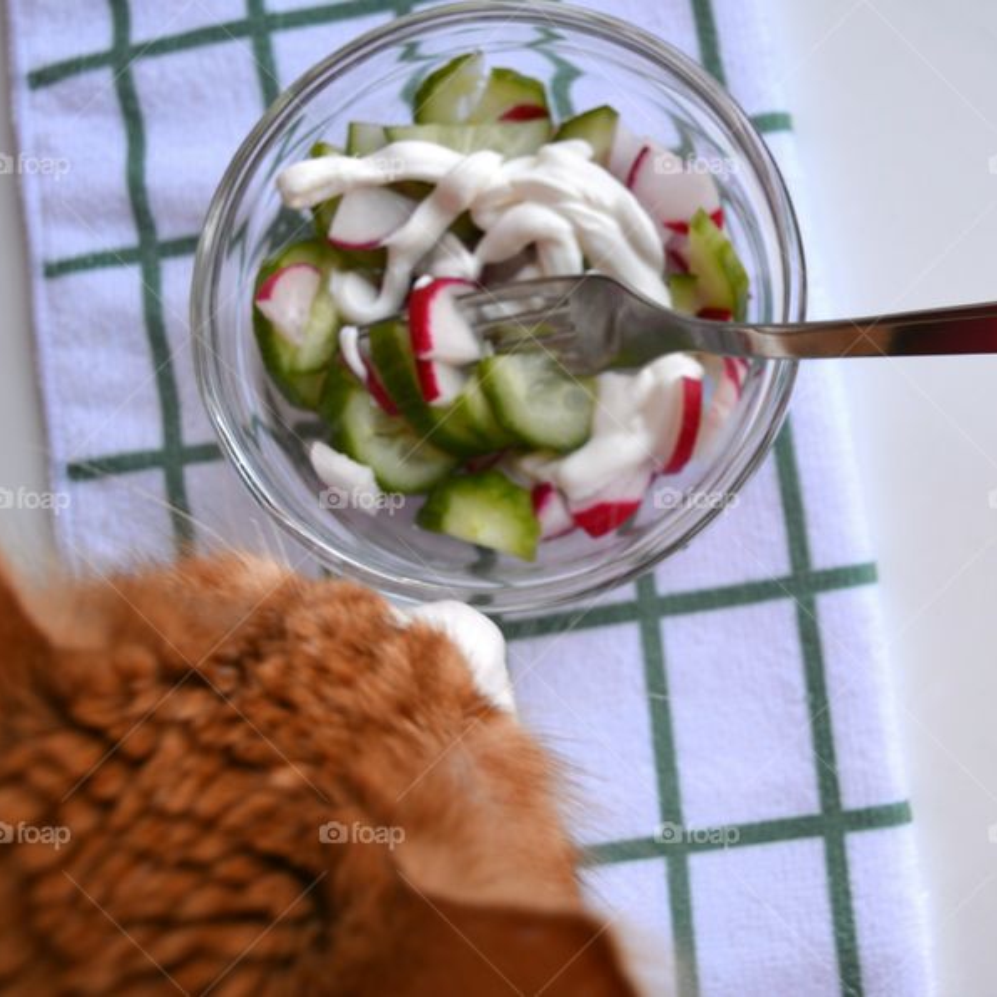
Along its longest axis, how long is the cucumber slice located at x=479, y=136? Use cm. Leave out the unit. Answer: 3.6
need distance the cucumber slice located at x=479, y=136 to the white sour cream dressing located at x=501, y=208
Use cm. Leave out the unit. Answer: 1.9
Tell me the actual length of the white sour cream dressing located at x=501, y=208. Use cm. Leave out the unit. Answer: 7.7
